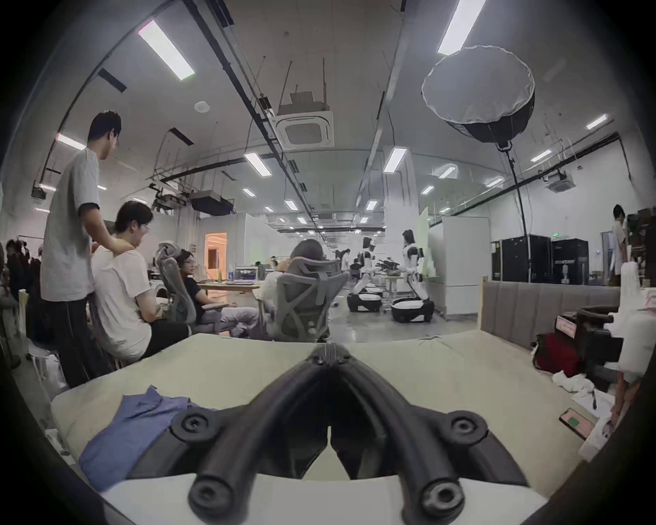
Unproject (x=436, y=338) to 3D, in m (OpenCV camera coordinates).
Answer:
(0.690, 0.483, 1.056)

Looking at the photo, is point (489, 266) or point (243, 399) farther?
point (489, 266)

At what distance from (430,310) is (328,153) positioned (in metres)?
6.090

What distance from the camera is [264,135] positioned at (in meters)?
3.257

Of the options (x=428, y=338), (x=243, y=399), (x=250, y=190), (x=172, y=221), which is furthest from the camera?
(x=250, y=190)

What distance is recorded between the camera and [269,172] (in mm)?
4557

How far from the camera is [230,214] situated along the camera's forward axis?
6954 mm

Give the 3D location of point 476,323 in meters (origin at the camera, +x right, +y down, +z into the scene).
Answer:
(2.322, 0.957, 2.390)

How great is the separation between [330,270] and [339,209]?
25.931 feet

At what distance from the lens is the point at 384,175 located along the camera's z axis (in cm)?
607.7

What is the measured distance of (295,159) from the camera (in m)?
6.604

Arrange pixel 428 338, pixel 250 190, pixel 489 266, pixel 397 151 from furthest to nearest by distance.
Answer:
pixel 250 190 > pixel 397 151 > pixel 489 266 > pixel 428 338

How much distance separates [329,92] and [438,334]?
5385 mm

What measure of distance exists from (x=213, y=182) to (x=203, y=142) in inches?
70.84

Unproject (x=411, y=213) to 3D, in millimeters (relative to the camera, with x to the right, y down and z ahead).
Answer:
(2713, -1614, 5883)

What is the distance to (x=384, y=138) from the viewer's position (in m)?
5.344

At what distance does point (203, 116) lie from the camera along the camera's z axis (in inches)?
144.05

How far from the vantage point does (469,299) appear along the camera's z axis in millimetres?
2820

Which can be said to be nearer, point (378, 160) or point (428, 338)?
point (428, 338)

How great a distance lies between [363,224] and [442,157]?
4457 millimetres

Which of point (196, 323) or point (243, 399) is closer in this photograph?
point (243, 399)

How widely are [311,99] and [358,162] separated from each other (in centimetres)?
336.1

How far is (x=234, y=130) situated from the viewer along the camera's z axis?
4.512m
